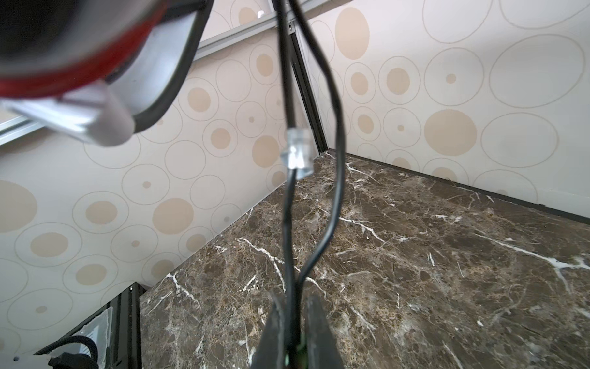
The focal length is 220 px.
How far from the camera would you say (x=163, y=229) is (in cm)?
63.3

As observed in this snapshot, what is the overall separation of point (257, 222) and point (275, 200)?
0.295 ft

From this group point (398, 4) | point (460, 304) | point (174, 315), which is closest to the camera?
point (460, 304)

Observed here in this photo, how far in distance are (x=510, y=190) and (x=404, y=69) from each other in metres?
0.318

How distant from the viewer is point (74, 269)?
1.780 ft

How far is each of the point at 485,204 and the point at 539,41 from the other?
258 millimetres

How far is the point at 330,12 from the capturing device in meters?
0.539

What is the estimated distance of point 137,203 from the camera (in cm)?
57.8

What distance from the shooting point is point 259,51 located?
2.126 feet

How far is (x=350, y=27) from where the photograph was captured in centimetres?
52.0

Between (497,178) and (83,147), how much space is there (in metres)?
0.891

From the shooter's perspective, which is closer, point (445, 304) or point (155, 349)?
point (445, 304)

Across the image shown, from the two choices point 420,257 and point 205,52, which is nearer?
point 420,257

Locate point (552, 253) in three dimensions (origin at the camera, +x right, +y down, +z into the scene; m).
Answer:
(0.391, 0.099, 0.330)

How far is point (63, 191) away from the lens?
49.2cm

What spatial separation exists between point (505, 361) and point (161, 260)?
2.478 ft

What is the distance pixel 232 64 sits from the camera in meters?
0.617

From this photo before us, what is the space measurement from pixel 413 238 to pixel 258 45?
626 mm

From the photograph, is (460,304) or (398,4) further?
(398,4)

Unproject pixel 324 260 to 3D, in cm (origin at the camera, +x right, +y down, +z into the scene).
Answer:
(6.2, 14.9, 46.3)

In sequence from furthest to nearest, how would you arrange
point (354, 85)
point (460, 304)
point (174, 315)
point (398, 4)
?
1. point (354, 85)
2. point (174, 315)
3. point (398, 4)
4. point (460, 304)

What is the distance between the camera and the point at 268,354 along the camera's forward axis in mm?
64

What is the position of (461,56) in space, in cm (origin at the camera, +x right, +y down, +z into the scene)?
(29.9, -21.6, 39.0)
